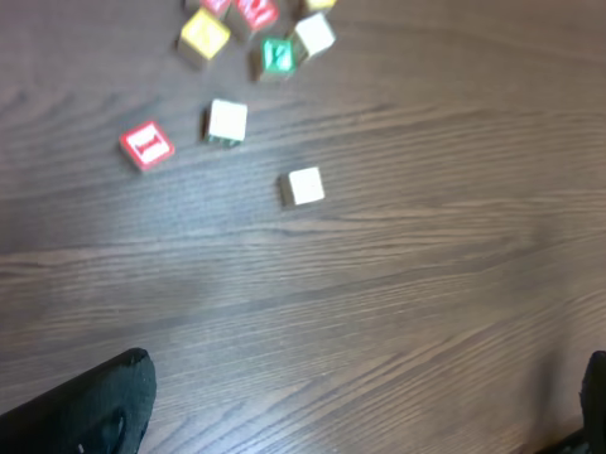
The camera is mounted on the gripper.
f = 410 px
The yellow-topped cube at (205, 33) should sit in the middle of the final image. Trimming is not allowed, only adding canvas: which side, left or right?
Left.

Reading the image from its top edge downward, does the red-printed cube at (147, 144) come after the yellow-topped cube at (205, 33)?
Yes.

